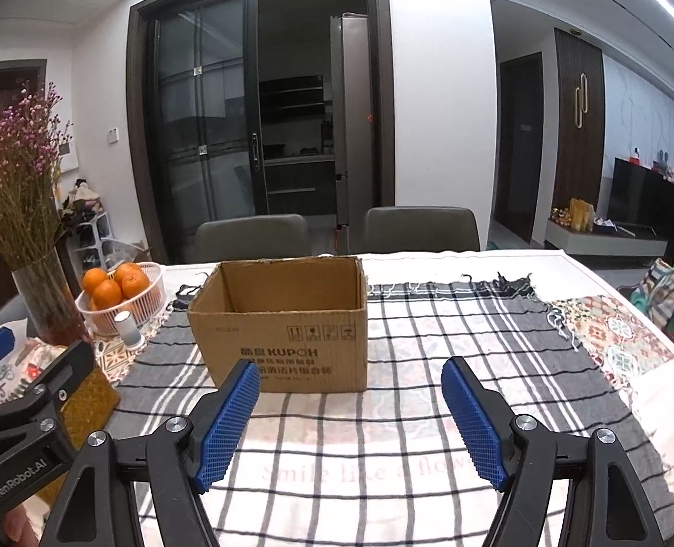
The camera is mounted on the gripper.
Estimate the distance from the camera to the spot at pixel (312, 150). 11.7 feet
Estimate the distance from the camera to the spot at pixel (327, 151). 11.6 feet
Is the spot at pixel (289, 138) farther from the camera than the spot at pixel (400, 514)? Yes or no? Yes
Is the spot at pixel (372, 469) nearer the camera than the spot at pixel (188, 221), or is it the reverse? The spot at pixel (372, 469)
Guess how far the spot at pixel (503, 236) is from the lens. 9.8 feet
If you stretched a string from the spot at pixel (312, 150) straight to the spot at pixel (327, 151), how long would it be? 0.6 feet
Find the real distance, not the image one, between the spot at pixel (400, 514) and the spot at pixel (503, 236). 10.9 feet
